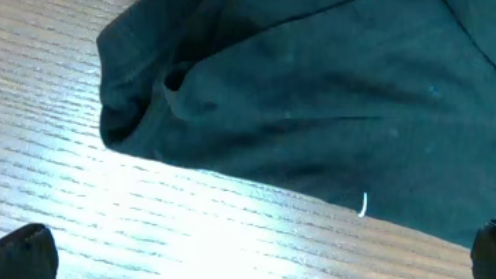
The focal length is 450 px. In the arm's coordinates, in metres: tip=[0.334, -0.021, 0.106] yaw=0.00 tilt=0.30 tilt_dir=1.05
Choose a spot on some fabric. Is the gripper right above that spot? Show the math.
Fabric: at (379, 41)
Going straight down, the gripper lands at: (226, 112)
Error right in the image ≈ 0.071 m
Error up in the image ≈ 0.032 m
Image right, in the arm's axes = (cos(yaw), sin(yaw)) = (cos(0.00), sin(0.00)) = (1.000, 0.000)
Image up, in the arm's axes = (-sin(yaw), cos(yaw)) = (0.000, 1.000)
Move = error right × image right + error up × image up = 0.071 × (1.000, 0.000) + 0.032 × (0.000, 1.000) = (0.071, 0.032) m
Goal = tip + move = (0.334, -0.021) + (0.071, 0.032) = (0.405, 0.011) m
Distance to move = √(0.071² + 0.032²) = 0.078 m
Lined up (within 0.02 m)? 0.078 ≥ 0.02, so no
